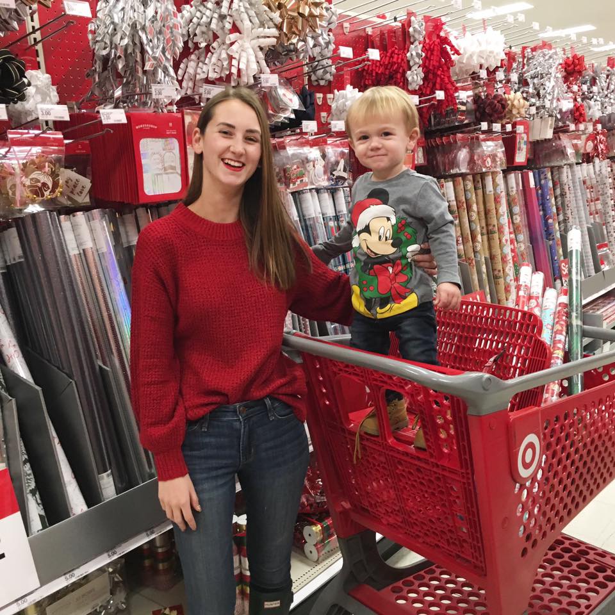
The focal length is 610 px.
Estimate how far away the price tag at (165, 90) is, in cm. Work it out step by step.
Edges: (151, 91), (177, 91)
Actual size ≈ 7.2 cm
Size in pixels = 177 - 151 = 26 px
Depth = focal length · actual size / size in pixels = 610 · 7.2 / 26 = 168.9 cm
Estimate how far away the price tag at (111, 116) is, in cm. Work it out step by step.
Edges: (99, 117), (126, 115)
Actual size ≈ 6.7 cm
Size in pixels = √((126 - 99)² + (117 - 115)²) = 27 px
Depth = focal length · actual size / size in pixels = 610 · 6.7 / 27 = 151.4 cm
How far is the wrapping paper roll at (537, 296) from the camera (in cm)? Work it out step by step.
Edges: (539, 271), (533, 313)
Actual size ≈ 15.5 cm
Size in pixels = √((539 - 533)² + (313 - 271)²) = 42 px
Depth = focal length · actual size / size in pixels = 610 · 15.5 / 42 = 225.1 cm
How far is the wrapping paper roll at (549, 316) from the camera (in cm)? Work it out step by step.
Edges: (552, 288), (546, 343)
Actual size ≈ 19.7 cm
Size in pixels = √((552 - 546)² + (343 - 288)²) = 55 px
Depth = focal length · actual size / size in pixels = 610 · 19.7 / 55 = 218.5 cm
